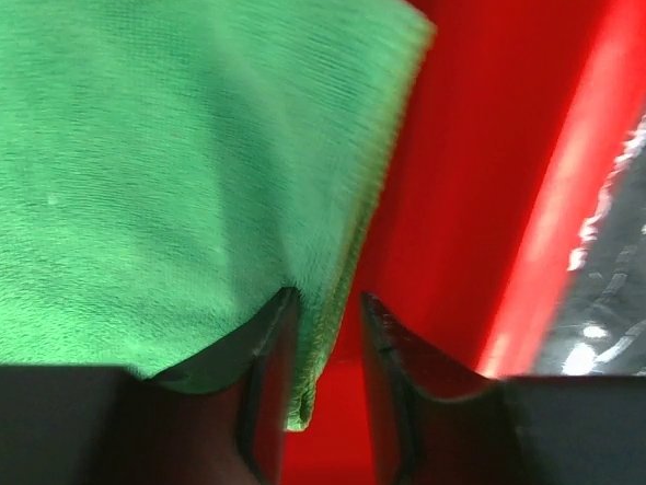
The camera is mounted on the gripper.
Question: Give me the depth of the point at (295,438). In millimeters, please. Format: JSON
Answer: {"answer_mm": 161}

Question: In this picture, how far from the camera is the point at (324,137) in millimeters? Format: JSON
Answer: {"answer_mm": 119}

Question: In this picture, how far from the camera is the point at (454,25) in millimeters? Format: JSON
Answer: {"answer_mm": 110}

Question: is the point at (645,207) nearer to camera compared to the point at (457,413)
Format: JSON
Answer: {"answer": false}

